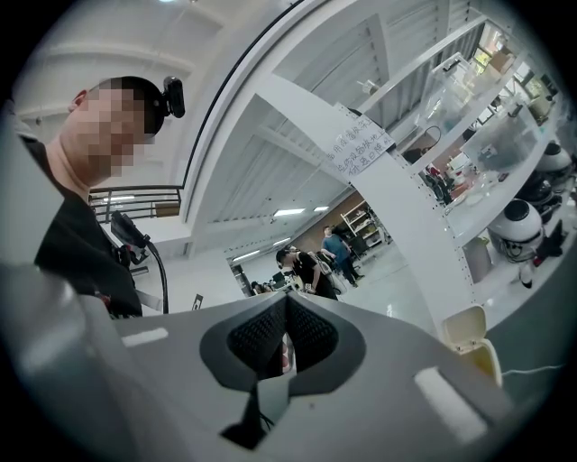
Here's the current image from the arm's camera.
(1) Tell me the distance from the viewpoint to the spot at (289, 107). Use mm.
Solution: roughly 711 mm
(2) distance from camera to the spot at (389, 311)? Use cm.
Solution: roughly 169.4 cm
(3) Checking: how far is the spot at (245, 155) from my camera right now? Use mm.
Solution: roughly 1803 mm
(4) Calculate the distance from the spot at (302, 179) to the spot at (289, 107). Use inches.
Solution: roughly 101.5 in
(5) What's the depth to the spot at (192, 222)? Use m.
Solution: roughly 2.092 m
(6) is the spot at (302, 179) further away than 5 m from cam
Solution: no
